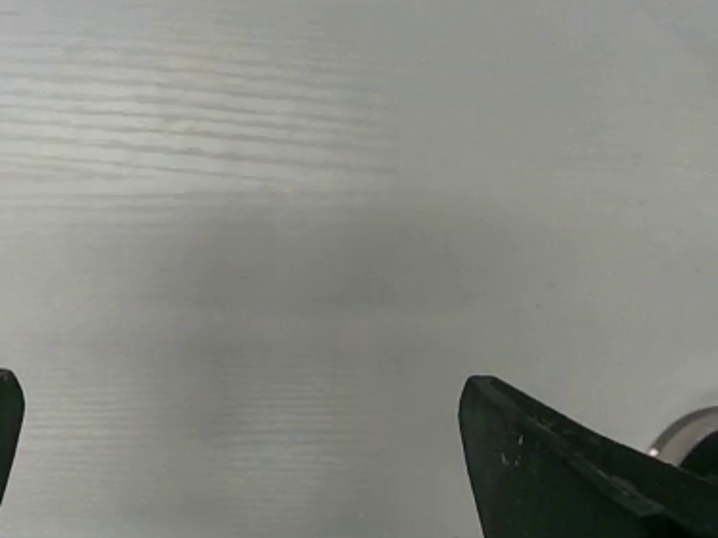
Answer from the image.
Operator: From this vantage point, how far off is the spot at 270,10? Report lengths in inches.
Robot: I'd estimate 9.9 inches.
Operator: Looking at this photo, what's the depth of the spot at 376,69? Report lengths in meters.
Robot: Depth: 0.260 meters.
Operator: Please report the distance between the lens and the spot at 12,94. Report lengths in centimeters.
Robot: Depth: 23.9 centimeters.
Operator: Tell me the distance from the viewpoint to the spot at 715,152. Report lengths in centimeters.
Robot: Roughly 28.4 centimeters.
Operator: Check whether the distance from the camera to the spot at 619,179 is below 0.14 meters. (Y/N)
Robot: N
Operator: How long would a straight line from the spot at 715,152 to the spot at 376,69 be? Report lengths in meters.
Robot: It's about 0.126 meters.
